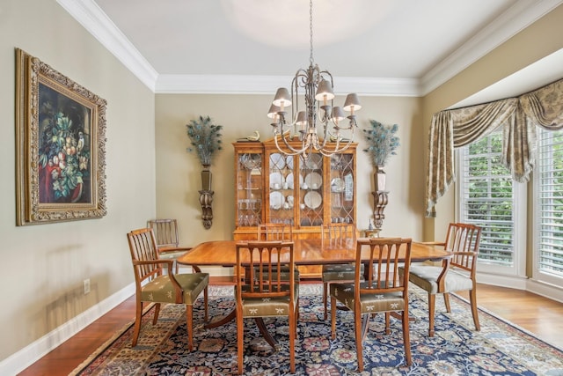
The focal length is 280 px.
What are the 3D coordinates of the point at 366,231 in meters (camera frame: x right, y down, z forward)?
(1.19, 0.61, 4.00)

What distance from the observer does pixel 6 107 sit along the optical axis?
186cm

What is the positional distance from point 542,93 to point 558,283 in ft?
6.77

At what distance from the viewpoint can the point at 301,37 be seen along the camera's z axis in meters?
3.09

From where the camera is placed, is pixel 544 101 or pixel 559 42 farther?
pixel 544 101

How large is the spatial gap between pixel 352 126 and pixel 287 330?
183cm

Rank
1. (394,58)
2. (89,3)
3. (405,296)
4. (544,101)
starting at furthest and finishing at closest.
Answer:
(394,58), (544,101), (89,3), (405,296)

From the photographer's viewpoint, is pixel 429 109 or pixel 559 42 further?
pixel 429 109

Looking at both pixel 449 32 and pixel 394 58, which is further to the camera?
pixel 394 58

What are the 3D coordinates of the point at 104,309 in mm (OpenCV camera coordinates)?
(-1802, 1234, 2896)

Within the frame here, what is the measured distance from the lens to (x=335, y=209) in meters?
4.10

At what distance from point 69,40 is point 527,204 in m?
5.16

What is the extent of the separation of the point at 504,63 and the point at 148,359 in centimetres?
416

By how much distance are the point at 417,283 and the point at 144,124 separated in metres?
3.79

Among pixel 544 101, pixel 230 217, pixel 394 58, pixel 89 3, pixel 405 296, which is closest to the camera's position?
pixel 405 296

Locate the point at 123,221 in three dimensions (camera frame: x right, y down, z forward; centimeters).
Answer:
(-183, 39, 329)

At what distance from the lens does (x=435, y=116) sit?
402cm

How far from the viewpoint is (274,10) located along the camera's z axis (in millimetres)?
2623

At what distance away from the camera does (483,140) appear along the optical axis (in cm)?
380

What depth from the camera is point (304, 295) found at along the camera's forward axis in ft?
10.9

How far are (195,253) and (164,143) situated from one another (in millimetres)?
2378

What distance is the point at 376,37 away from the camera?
10.1 feet

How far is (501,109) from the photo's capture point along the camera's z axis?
342 centimetres
